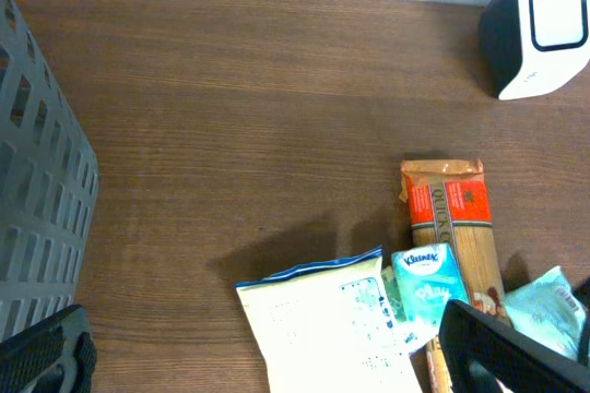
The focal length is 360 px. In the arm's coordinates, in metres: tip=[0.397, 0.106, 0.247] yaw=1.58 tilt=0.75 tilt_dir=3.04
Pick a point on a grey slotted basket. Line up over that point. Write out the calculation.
Grey slotted basket: pixel (8, 168)
Spot straight below the gripper: (242, 308)
Error right in the image ≈ -0.130 m
Error up in the image ≈ 0.073 m
Image right, in the arm's axes = (cos(yaw), sin(yaw)) = (cos(1.58), sin(1.58)) = (-0.009, 1.000)
Image up, in the arm's axes = (-sin(yaw), cos(yaw)) = (-1.000, -0.009)
Move = error right * image right + error up * image up = -0.130 * (-0.009, 1.000) + 0.073 * (-1.000, -0.009) = (-0.072, -0.131) m
New position = tip + move = (0.397, 0.106) + (-0.072, -0.131) = (0.325, -0.025) m
Length of the move = sqrt((-0.072)^2 + (-0.131)^2) = 0.149 m
Lined up before moving (within 0.02 m)? 0.149 >= 0.02, so no
